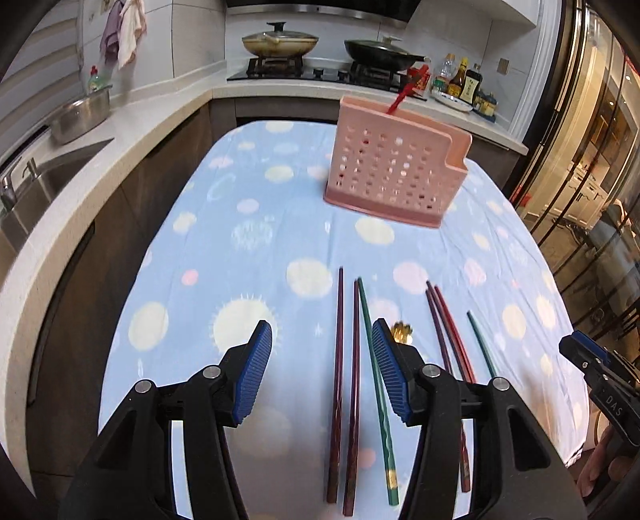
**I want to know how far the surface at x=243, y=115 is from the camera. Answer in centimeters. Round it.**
It's about 71 centimeters away.

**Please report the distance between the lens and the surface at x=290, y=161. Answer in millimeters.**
408 millimeters from the camera.

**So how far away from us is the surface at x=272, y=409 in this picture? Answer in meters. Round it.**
Somewhere near 0.18 meters.

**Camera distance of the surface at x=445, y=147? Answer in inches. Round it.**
Roughly 10 inches.

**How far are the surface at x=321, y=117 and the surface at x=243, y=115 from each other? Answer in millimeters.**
approx 271 millimeters

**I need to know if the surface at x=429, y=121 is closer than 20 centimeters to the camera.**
no

